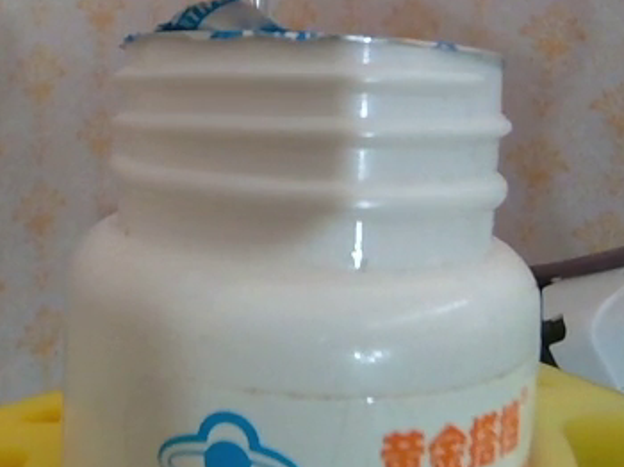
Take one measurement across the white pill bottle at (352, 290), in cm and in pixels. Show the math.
Physical size: about 4.2 cm
Edges: (70, 290), (535, 290)
Size in the image = 535 - 70 = 465 px
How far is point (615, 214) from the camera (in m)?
0.636
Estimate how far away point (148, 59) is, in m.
0.062
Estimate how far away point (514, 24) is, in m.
0.663
